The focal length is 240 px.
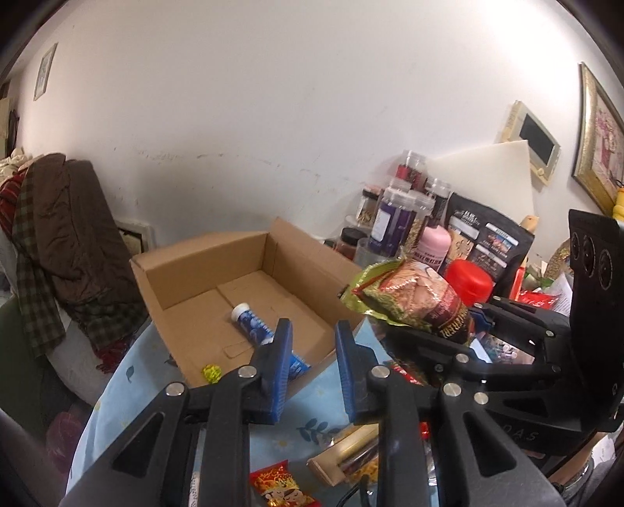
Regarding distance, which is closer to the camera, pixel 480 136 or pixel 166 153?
pixel 480 136

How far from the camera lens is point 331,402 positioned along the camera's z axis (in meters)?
0.279

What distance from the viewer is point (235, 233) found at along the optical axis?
447 millimetres

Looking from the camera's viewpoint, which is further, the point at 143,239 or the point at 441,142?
the point at 143,239

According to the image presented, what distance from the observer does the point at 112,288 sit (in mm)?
580

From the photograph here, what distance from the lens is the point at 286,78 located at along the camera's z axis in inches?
17.89

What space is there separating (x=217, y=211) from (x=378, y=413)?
0.705m

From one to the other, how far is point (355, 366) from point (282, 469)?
210mm

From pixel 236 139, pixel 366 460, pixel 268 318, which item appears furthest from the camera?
pixel 236 139

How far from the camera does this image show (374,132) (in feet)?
1.627

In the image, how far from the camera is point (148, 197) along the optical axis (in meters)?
0.673

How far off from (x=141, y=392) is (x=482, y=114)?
0.863 m

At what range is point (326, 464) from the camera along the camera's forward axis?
156 millimetres

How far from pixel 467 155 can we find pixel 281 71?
504 mm

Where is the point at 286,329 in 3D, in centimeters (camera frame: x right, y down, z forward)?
(-1.1, 3.0, 10.6)

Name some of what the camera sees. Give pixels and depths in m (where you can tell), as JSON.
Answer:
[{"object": "windowed carton", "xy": [346, 456], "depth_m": 0.167}, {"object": "red snack packet", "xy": [277, 484]}, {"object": "open cardboard box", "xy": [203, 265], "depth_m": 0.359}, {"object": "brown coat", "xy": [66, 233]}, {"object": "blue-and-white tube", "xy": [249, 323], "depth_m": 0.325}]

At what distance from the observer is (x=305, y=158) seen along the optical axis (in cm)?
55.7

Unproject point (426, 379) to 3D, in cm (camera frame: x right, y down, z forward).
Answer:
(6.4, 6.4, 11.1)
